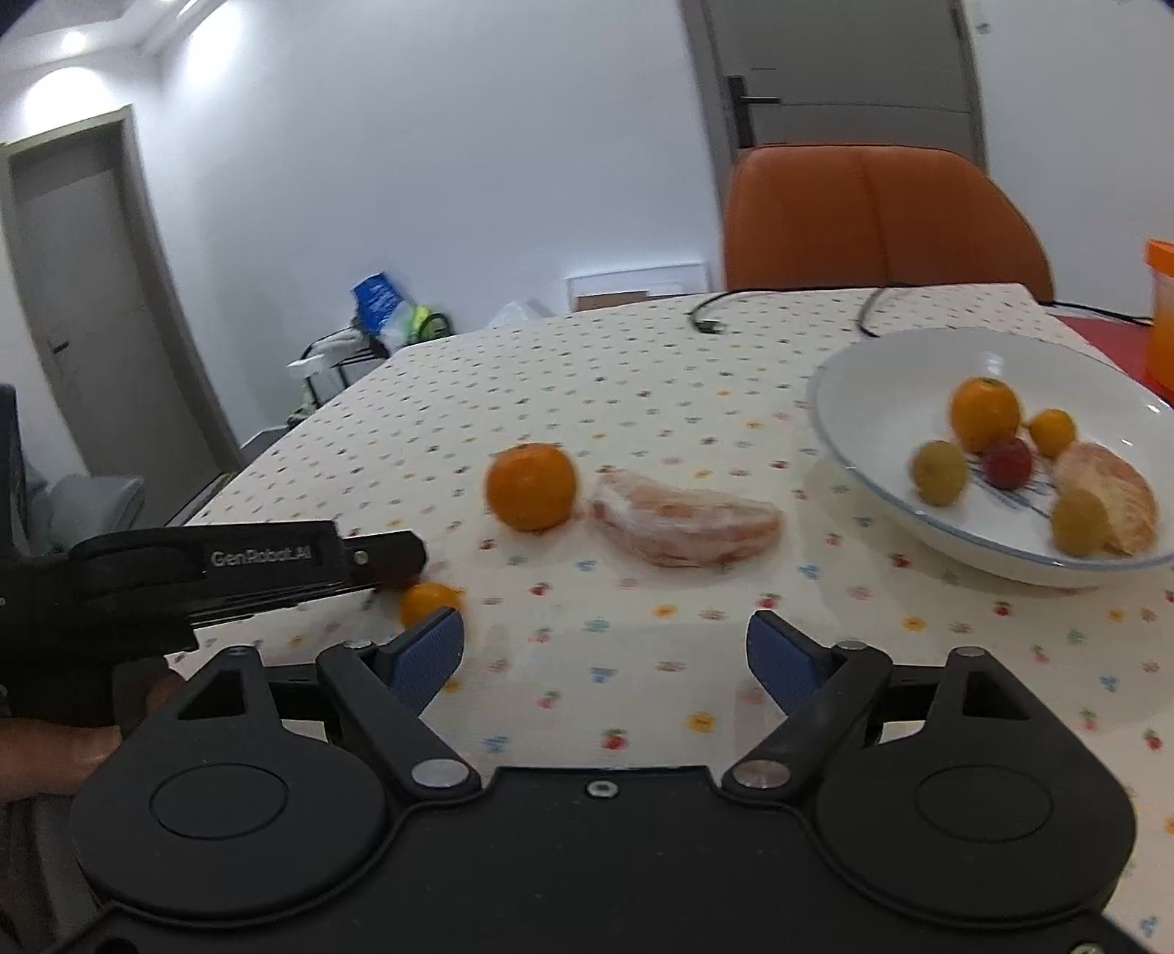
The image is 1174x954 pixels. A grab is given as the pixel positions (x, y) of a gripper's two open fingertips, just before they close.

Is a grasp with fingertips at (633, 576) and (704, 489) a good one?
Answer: Yes

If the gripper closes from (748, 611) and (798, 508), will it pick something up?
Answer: No

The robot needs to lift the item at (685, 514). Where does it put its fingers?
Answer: [[622, 597], [730, 478]]

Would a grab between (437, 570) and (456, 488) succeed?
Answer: No

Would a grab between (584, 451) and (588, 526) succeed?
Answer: No

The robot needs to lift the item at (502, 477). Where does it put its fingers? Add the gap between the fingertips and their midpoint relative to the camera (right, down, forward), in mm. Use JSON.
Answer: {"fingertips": [[486, 548], [601, 470]], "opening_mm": 70, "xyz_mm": [-25, 10, 249]}

